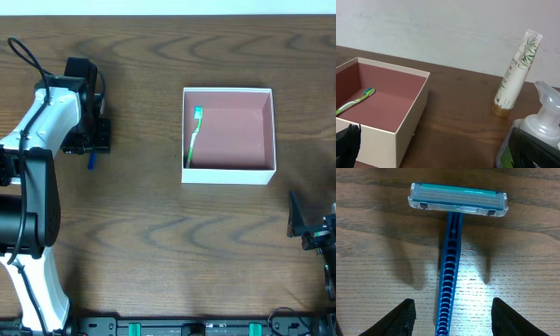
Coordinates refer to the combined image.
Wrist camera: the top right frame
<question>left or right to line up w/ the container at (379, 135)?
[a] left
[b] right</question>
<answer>a</answer>
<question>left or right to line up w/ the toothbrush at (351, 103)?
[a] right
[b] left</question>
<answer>b</answer>
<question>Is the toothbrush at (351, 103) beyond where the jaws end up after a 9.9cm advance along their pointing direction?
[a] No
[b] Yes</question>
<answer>b</answer>
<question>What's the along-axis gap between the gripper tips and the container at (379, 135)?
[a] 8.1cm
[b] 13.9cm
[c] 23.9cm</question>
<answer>a</answer>
